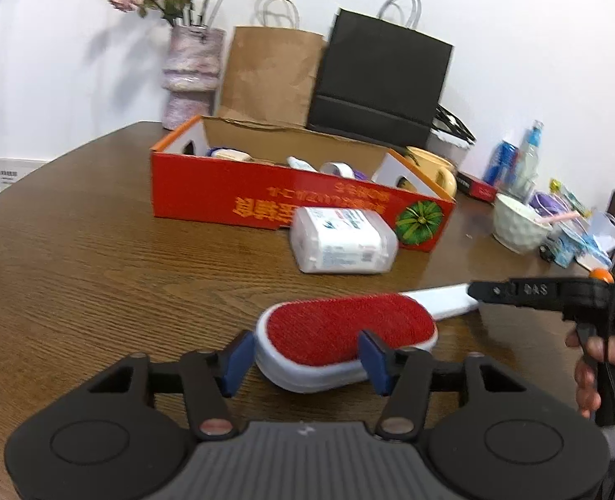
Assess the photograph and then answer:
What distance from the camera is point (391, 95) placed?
55.4cm

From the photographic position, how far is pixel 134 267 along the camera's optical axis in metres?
0.221

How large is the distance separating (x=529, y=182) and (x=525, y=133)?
14.0 cm

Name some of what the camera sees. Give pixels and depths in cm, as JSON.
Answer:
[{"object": "lint brush", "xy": [347, 336], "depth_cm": 15.8}, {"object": "table", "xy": [102, 274], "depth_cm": 20.5}]

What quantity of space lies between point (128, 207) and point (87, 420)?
29.7 centimetres

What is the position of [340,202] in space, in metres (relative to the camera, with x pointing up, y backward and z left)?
(0.047, -0.301, -0.032)

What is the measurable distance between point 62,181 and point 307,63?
0.508 metres

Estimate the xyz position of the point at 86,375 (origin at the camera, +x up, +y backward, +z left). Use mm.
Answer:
(-71, -134, 128)

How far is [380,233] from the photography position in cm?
26.3

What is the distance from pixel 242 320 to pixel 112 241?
0.148 meters

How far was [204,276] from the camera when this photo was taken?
0.766 ft

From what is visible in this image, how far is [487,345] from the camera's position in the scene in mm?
232

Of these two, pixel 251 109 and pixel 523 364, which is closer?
pixel 523 364

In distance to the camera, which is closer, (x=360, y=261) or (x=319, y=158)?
(x=360, y=261)

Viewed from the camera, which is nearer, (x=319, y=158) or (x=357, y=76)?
(x=319, y=158)

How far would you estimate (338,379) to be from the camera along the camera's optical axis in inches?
5.69

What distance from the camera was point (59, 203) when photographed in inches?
10.72

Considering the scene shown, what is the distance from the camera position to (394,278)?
0.290 meters
